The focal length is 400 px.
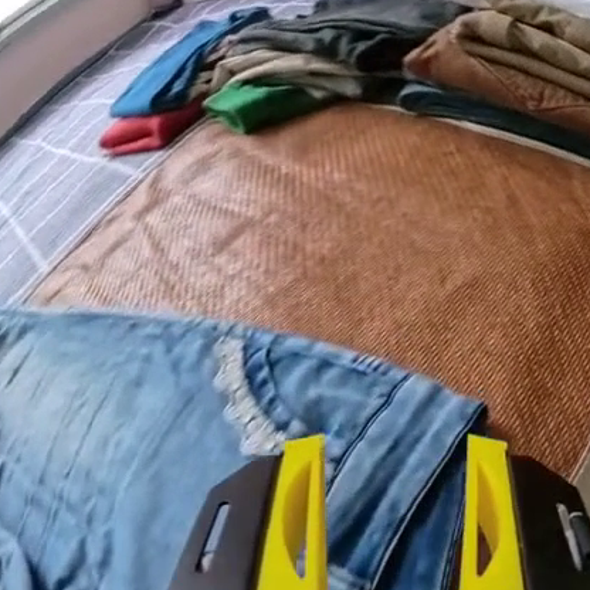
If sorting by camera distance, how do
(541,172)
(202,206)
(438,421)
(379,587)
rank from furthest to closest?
(202,206), (541,172), (438,421), (379,587)

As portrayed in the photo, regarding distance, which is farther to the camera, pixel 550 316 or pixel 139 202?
pixel 139 202

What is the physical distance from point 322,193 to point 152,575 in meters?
0.35

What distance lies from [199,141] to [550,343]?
52.1 cm

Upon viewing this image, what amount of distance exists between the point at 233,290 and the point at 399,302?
0.14 m

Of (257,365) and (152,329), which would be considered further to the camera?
(152,329)

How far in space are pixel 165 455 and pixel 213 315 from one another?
125 millimetres

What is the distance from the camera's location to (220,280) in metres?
0.37

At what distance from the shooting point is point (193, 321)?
0.34m

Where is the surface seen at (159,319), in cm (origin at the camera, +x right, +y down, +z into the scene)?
(-11.8, 1.6, 35.5)

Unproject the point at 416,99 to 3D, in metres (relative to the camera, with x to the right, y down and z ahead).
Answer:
(0.119, -0.231, 0.438)

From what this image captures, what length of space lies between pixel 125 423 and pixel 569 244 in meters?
0.38

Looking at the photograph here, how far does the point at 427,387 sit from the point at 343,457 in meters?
0.06

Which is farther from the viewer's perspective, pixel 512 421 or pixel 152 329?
pixel 152 329

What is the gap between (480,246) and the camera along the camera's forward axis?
300mm

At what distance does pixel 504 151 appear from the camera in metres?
0.37

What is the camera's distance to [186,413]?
273 mm

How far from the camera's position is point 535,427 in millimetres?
197

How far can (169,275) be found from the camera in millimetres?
403

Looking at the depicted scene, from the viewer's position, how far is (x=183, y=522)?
0.22 m

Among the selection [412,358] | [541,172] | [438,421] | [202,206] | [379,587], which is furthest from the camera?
[202,206]

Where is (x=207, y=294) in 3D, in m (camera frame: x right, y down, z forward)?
(-0.077, -0.003, 0.365)

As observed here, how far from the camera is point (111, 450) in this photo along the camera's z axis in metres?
0.28
